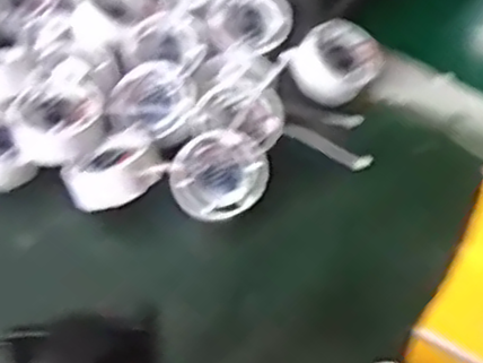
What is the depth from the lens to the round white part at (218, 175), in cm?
50.8
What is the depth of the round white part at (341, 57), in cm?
58.4
